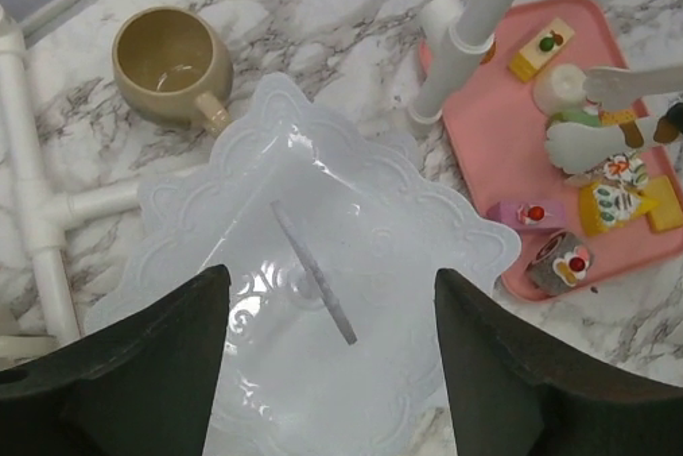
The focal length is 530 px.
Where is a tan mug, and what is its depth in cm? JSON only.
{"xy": [171, 61], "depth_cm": 49.4}
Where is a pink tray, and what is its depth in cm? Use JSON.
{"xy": [495, 124], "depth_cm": 55.3}
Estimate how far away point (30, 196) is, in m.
0.459
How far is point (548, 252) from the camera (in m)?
0.493
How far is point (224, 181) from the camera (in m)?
0.243
